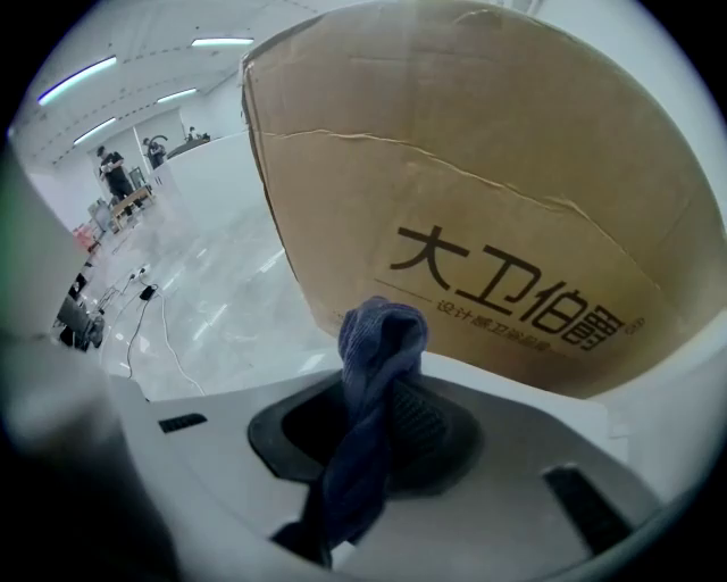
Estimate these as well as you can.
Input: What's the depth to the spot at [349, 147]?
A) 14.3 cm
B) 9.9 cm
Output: A) 14.3 cm
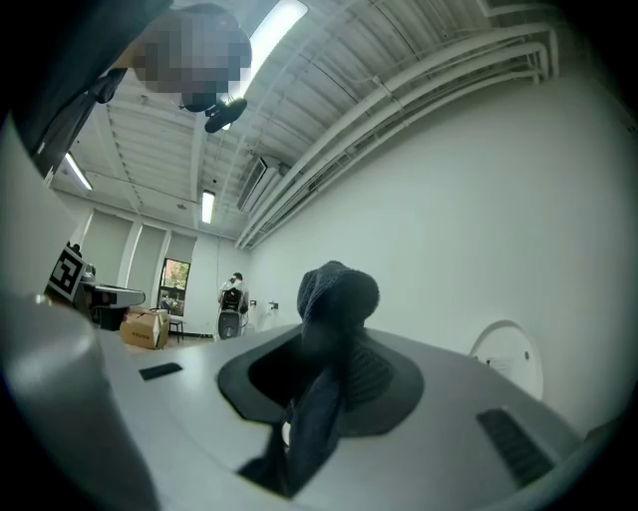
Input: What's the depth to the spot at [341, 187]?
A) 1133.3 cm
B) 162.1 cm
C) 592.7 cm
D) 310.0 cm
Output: B) 162.1 cm
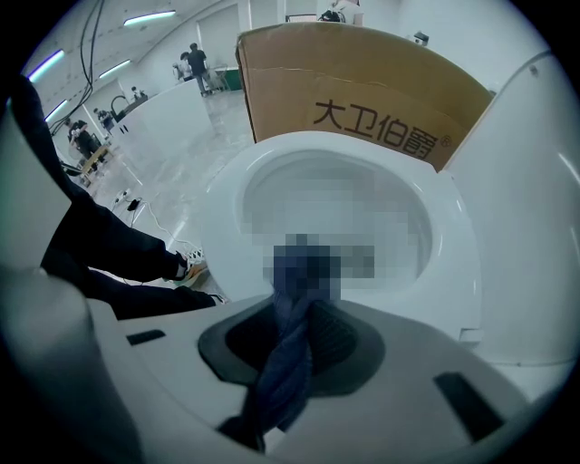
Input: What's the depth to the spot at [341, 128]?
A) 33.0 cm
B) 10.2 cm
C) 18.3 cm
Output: A) 33.0 cm
